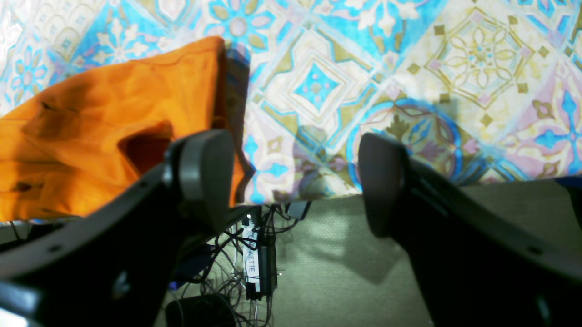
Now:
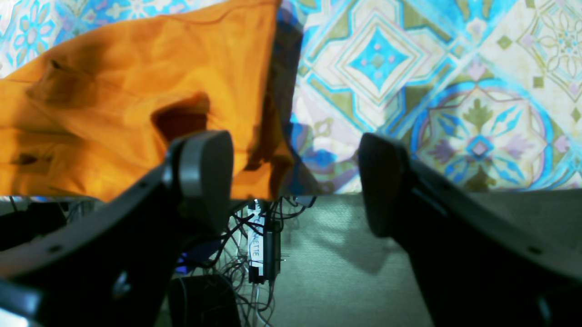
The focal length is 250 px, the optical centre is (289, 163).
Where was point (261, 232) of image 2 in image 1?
[254, 247]
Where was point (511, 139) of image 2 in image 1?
[425, 146]
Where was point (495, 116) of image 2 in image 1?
[410, 127]
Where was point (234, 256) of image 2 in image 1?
[231, 273]
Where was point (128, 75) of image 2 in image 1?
[106, 110]
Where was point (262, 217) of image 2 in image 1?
[255, 232]
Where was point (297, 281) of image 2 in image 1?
[294, 295]
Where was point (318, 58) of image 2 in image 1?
[268, 88]
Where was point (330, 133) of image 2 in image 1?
[280, 149]
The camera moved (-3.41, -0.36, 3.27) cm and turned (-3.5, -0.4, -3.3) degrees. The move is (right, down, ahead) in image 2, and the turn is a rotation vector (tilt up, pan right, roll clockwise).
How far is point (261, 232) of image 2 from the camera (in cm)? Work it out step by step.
In image 1: (254, 247)
Lens distortion: small
Corrected for the turn = (254, 247) rotated by (3.5, 0.4, 3.3) degrees = (252, 228)
Parallax in x = 252 - 261 = -9 px, too small to triangulate
Estimated depth: about 91.0 cm
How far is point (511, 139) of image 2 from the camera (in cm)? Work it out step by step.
In image 1: (425, 146)
Lens distortion: small
Corrected for the turn = (425, 146) rotated by (3.5, 0.4, 3.3) degrees = (429, 138)
Parallax in x = 429 - 511 = -82 px
Pixels from centre = 429 - 289 = 140 px
Depth = (focal length * move right - pixels from centre * move ahead) / parallax = (250 * (-3.41) - 140 * 3.27) / (-82) = (-852.5 - 457.8) / (-82) = -1310.3 / (-82) = 16.0 cm
